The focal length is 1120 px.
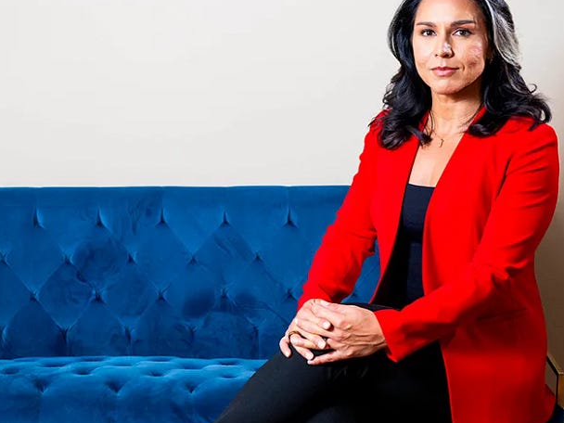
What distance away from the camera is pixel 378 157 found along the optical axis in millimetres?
2637

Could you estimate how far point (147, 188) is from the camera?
9.89 feet

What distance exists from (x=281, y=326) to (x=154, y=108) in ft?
2.38

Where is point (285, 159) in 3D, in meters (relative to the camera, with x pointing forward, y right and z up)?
(3.19, 0.01, 0.15)

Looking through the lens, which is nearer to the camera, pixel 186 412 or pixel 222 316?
pixel 186 412

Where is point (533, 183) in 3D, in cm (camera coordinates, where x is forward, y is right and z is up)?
(242, 54, 6)

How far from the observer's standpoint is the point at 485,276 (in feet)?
7.79

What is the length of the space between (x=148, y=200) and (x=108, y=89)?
0.38m

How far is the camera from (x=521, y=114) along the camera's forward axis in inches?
97.1

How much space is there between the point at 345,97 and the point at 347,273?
67 centimetres

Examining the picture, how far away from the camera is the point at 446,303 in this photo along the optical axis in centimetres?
235

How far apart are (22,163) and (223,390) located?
3.46ft

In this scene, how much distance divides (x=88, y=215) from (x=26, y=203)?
17 centimetres

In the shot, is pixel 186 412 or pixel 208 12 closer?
pixel 186 412

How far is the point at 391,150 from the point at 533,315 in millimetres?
494

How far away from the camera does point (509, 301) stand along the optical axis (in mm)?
2473

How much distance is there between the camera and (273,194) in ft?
9.79

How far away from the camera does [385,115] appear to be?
268 cm

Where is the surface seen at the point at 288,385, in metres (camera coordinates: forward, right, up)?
(2.32, 0.01, -0.36)

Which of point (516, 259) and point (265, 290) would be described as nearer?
point (516, 259)

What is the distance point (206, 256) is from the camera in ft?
9.73
